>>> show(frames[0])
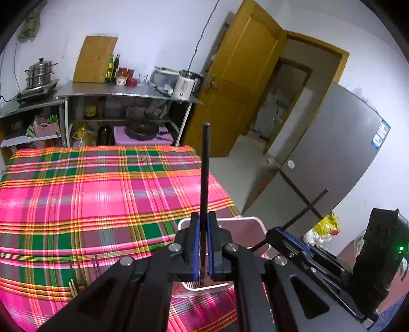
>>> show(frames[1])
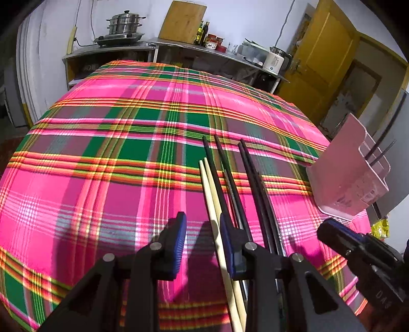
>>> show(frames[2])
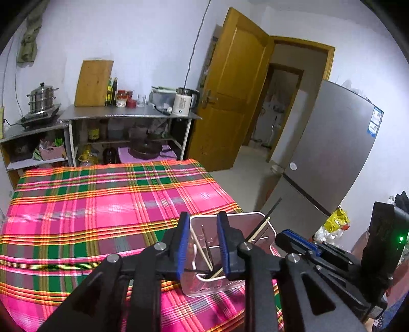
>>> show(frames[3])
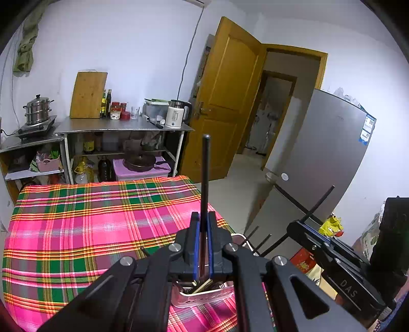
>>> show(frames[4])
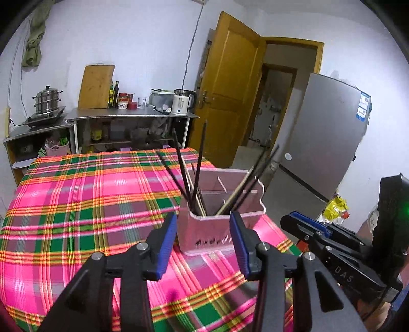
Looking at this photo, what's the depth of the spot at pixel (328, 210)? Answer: 93.0 cm
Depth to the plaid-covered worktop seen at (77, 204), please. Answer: 28.9 cm
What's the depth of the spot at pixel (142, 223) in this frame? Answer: 31.3 cm
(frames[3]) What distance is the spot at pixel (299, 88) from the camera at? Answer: 205.1 cm
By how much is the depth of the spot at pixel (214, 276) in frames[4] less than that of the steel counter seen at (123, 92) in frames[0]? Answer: 65.6 cm
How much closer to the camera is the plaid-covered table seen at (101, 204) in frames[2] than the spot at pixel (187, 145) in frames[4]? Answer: 135.1 cm
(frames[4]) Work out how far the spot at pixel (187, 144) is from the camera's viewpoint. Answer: 168.4 cm
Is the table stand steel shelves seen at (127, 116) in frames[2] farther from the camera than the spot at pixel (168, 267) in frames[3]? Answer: Yes
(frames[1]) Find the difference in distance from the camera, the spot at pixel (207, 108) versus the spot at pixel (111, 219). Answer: 14.2 cm
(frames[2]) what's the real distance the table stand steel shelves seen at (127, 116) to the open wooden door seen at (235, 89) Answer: 111.7 cm
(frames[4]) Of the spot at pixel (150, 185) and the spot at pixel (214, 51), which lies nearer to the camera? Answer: The spot at pixel (150, 185)
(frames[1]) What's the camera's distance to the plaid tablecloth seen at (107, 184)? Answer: 13.2 cm
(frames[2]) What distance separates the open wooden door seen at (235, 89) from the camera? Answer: 145.8 cm
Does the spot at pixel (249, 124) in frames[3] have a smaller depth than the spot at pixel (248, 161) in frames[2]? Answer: No
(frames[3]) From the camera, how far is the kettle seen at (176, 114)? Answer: 120.9 cm
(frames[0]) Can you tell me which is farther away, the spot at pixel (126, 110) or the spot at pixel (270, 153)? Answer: The spot at pixel (270, 153)
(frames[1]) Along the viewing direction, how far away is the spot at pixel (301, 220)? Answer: 16.7 cm
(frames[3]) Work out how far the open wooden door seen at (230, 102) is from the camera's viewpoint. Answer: 156.9 cm
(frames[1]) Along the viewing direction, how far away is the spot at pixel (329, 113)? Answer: 235.1 cm
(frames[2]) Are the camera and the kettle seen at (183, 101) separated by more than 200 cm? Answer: No
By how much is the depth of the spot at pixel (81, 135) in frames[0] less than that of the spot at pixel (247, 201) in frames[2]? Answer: 62.3 cm
